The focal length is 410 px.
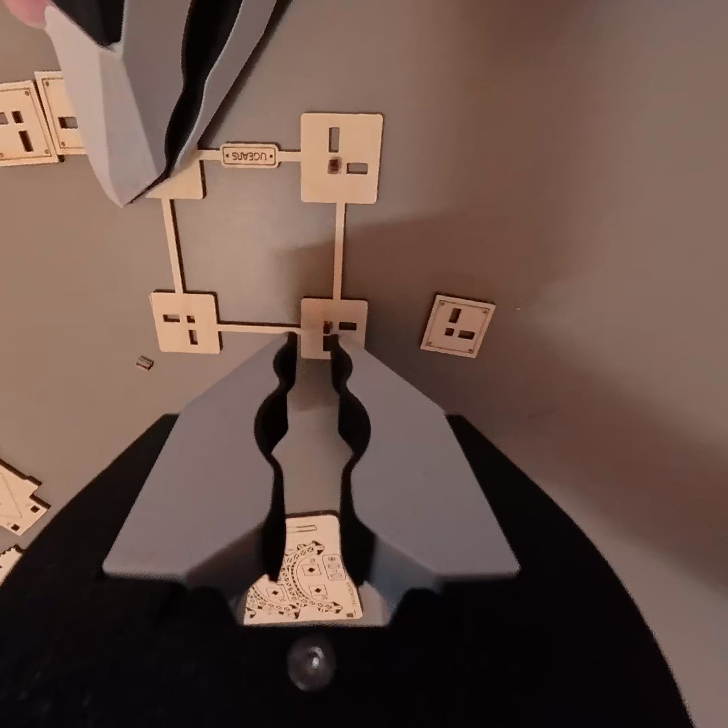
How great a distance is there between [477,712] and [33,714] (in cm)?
5.0

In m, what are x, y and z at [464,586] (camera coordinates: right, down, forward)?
(0.015, 0.034, 0.064)

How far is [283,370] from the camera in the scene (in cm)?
11.7

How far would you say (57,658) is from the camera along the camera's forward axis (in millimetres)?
47

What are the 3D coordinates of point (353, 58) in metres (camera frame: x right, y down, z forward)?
(-0.005, -0.090, 0.126)

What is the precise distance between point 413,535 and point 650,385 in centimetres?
15.5

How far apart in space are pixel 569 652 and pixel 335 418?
134 millimetres

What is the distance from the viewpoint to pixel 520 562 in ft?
0.22

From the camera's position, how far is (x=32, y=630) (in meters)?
0.05

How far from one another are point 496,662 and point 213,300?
5.54 inches

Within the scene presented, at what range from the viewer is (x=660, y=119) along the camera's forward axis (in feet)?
0.46

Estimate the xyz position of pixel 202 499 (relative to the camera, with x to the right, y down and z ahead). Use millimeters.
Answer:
(-30, 25, 71)

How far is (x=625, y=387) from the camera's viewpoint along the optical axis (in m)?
0.18

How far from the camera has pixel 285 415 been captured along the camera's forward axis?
0.10 m

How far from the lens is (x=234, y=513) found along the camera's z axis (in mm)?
69

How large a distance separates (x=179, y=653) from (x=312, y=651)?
0.02 meters

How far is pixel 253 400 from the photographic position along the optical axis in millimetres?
98
